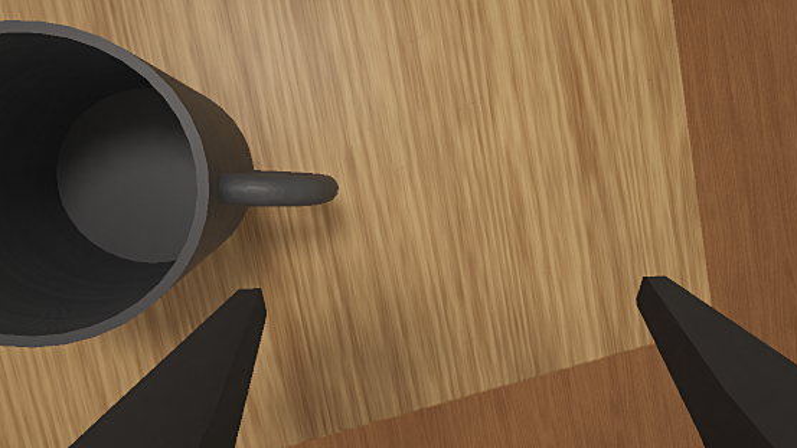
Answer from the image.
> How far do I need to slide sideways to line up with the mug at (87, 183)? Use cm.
Left: 14.6 centimetres.
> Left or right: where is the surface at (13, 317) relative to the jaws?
Left.
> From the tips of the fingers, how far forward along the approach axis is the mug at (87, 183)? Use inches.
Roughly 4.4 inches.
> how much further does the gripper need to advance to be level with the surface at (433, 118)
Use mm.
Roughly 152 millimetres.
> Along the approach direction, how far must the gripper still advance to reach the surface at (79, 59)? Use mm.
Roughly 84 millimetres.
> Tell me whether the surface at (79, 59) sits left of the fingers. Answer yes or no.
Yes.
